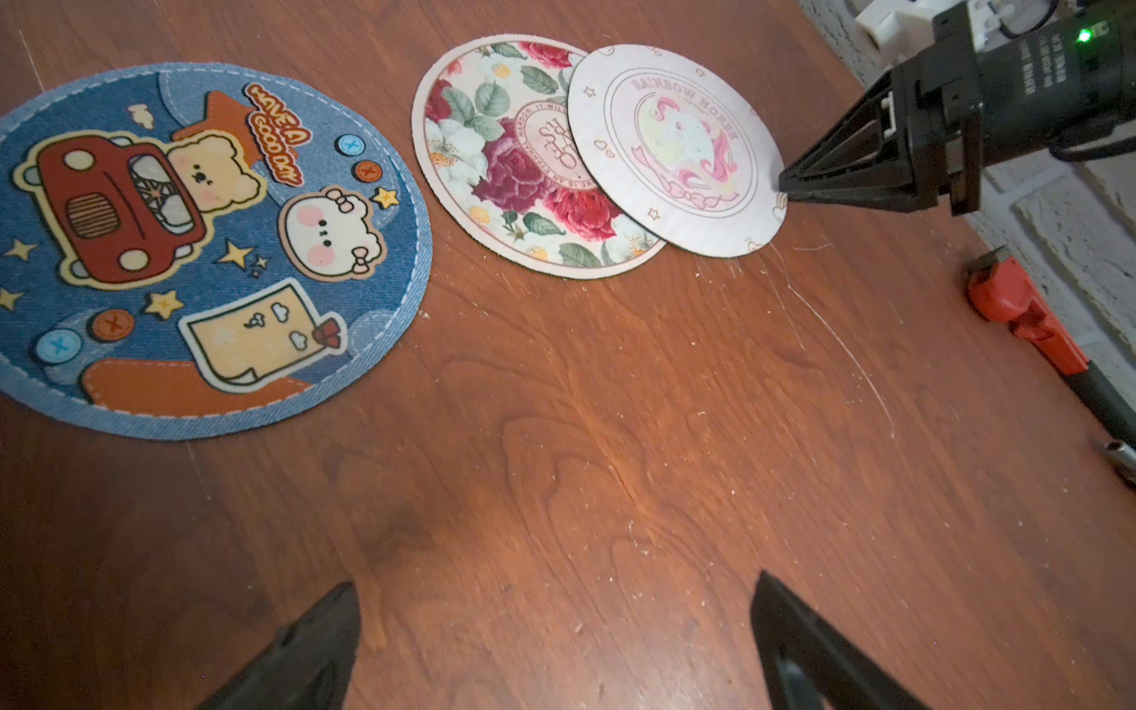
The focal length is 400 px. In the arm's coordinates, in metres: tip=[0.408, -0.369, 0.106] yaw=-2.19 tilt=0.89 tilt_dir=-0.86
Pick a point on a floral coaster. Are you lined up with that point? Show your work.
Floral coaster: pixel (510, 181)
Spot straight below the gripper: (505, 565)
Error right in the image ≈ -0.007 m
Error up in the image ≈ 0.195 m
Image right, in the arm's axes = (cos(yaw), sin(yaw)) = (cos(-2.19), sin(-2.19)) = (-0.580, -0.814)
Image up, in the arm's axes = (-sin(yaw), cos(yaw)) = (0.814, -0.580)
Move = error right × image right + error up × image up = -0.007 × (-0.580, -0.814) + 0.195 × (0.814, -0.580) = (0.163, -0.107) m
New position = tip + move = (0.408, -0.369) + (0.163, -0.107) = (0.571, -0.476) m
Length of the move = √(0.163² + (-0.107)²) = 0.195 m
Lined up (within 0.02 m)? 0.195 ≥ 0.02, so no
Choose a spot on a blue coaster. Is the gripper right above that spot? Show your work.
Blue coaster: pixel (215, 223)
Spot straight below the gripper: (505, 565)
Error right in the image ≈ -0.142 m
Error up in the image ≈ 0.137 m
Image right, in the arm's axes = (cos(yaw), sin(yaw)) = (cos(-2.19), sin(-2.19)) = (-0.580, -0.814)
Image up, in the arm's axes = (-sin(yaw), cos(yaw)) = (0.814, -0.580)
Move = error right × image right + error up × image up = -0.142 × (-0.580, -0.814) + 0.137 × (0.814, -0.580) = (0.194, 0.036) m
New position = tip + move = (0.408, -0.369) + (0.194, 0.036) = (0.602, -0.333) m
Length of the move = √(0.194² + 0.036²) = 0.197 m
Lined up (within 0.02 m)? 0.197 ≥ 0.02, so no
